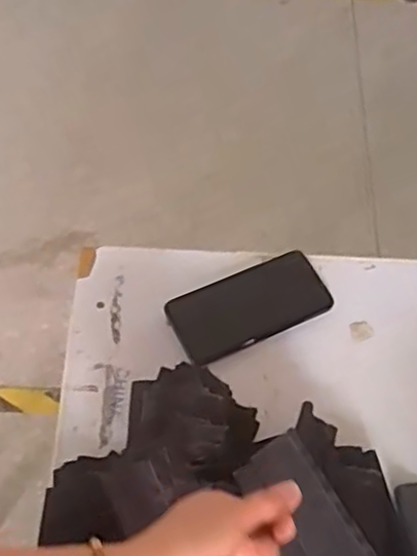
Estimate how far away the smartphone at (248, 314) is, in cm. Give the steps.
Opposite edges: (177, 338), (320, 277)
Real size parallel to the image plane ≈ 16.1 cm
Size in the image = √((320 − 177)² + (338 − 277)²) = 155 px
Focal length ≈ 700 px
Depth = focal length × real size ÷ size in the image = 700 × 16.1 ÷ 155 = 72.7 cm
